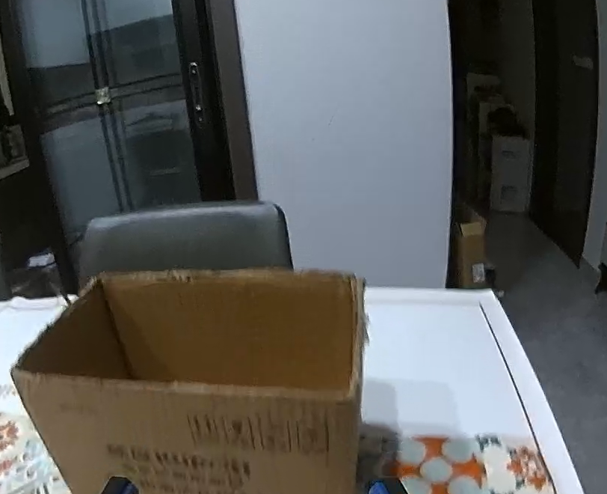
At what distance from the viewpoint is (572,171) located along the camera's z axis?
2552mm

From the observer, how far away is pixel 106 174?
61.12 inches

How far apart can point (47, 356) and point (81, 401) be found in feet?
0.253

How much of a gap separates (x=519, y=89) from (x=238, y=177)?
2.838 m

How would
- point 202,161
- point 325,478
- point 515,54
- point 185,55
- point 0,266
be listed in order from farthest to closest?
point 515,54, point 202,161, point 185,55, point 0,266, point 325,478

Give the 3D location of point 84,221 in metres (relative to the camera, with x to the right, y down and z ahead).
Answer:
(-0.828, -0.131, 1.634)

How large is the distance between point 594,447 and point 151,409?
1.517 metres

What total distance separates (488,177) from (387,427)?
10.928ft

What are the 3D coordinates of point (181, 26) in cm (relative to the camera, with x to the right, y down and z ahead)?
(-35.5, -72.1, 131.8)

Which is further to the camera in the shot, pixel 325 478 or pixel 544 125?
pixel 544 125

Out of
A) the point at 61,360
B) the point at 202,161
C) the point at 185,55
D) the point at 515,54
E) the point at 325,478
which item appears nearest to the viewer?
the point at 325,478

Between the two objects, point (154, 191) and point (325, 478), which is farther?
point (154, 191)

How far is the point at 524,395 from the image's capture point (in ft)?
1.405

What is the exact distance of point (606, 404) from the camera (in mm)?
1374

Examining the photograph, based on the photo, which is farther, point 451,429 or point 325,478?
point 451,429

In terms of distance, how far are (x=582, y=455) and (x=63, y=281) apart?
2.017 meters

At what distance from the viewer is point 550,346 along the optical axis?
173.3cm

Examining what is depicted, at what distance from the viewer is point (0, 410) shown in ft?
1.444

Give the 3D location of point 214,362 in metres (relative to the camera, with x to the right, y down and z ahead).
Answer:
(-0.081, 0.104, 0.404)

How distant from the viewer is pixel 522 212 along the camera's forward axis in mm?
3345

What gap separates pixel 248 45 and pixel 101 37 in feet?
1.767

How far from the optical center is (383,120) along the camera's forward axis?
1.310m

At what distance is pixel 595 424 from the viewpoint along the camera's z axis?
129.3 centimetres
